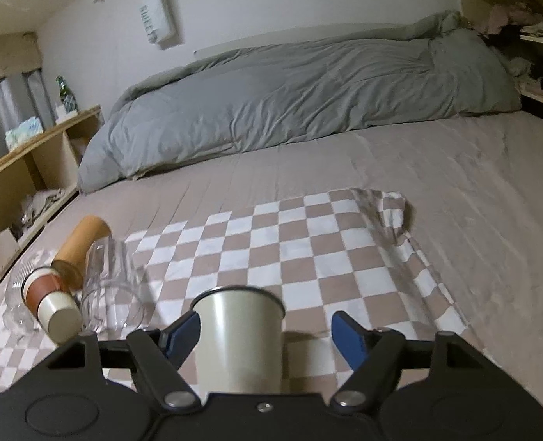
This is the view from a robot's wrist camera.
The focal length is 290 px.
The distance between the camera and the spot at (317, 329) comes out to 25.3 centimetres.
The depth at the spot at (174, 10) is 102.7 centimetres.
Measured from the camera, the closer of the spot at (219, 127) and the spot at (394, 302) is the spot at (394, 302).
The z-distance from the camera to the spot at (227, 263) is 36.6 centimetres.
Looking through the camera, the spot at (109, 208) is about 82.6 centimetres away.
Along the camera's viewing axis, the spot at (380, 15) is 104.4 centimetres out.
